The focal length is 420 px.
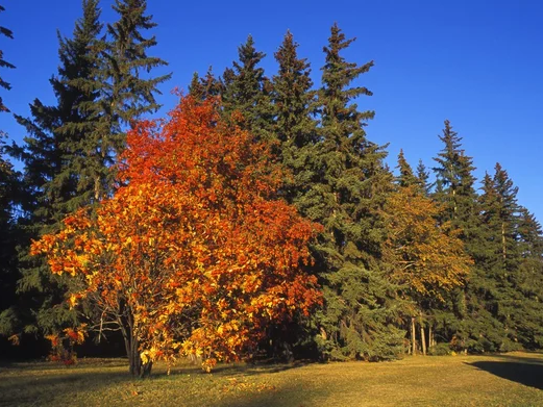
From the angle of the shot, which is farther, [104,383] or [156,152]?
[156,152]

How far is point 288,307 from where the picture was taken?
18602 mm

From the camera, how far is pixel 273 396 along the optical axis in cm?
1056

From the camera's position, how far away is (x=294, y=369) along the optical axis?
19427 millimetres

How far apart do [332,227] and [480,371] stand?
33.7ft

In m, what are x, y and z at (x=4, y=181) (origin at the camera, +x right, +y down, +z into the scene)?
(-15.70, -1.29, 23.96)

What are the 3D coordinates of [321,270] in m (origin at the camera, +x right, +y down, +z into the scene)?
(2.84, 3.81, 23.89)

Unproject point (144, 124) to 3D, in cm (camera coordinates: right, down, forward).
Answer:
(-671, -418, 2172)

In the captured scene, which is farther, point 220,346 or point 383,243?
point 383,243

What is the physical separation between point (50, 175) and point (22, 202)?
2221mm

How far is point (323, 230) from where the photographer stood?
76.6 ft

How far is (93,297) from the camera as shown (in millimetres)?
11612

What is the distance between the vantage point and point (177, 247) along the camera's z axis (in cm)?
1013

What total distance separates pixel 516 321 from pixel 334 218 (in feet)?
92.4

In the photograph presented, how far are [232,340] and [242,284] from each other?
1371 mm

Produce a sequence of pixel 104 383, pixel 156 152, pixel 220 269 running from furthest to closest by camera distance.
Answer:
pixel 156 152
pixel 104 383
pixel 220 269

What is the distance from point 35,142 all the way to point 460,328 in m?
34.8

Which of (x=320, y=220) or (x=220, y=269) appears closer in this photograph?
(x=220, y=269)

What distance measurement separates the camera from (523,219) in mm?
50056

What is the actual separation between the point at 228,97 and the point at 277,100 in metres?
5.08

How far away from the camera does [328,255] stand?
24.1 m

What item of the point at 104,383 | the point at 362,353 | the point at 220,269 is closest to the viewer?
the point at 220,269

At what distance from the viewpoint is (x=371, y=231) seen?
2456 cm
